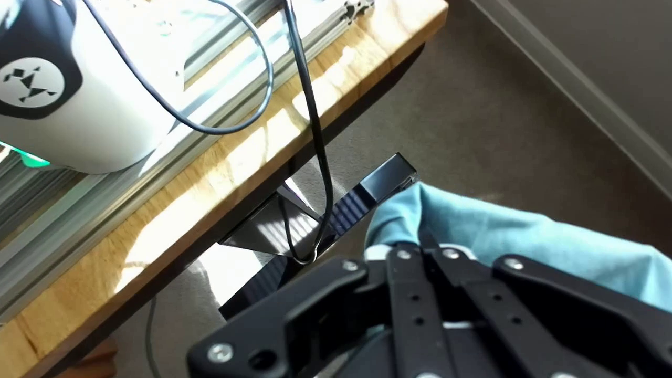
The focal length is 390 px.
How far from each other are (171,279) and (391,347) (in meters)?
0.41

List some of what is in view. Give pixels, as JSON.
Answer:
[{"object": "cloth", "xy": [524, 230]}]

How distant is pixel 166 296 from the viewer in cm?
113.7

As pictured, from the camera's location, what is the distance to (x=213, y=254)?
1.14m

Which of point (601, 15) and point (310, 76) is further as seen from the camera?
point (601, 15)

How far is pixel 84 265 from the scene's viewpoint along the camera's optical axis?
37.0 centimetres

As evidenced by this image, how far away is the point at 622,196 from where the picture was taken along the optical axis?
0.99 metres

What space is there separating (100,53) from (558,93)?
113.7 centimetres

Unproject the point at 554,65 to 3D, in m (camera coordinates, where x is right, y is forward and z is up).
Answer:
(0.587, 1.050, 0.343)

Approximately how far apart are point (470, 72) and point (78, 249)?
42.15 inches

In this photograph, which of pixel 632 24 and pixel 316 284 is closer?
pixel 316 284

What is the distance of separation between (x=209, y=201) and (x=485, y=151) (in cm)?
89.2

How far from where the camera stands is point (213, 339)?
0.294ft

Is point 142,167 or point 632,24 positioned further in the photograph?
point 632,24

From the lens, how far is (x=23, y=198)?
0.37m

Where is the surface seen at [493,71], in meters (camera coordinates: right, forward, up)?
(0.448, 1.120, 0.351)

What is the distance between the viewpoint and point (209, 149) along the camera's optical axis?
377 millimetres

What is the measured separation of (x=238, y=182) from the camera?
36.6 centimetres
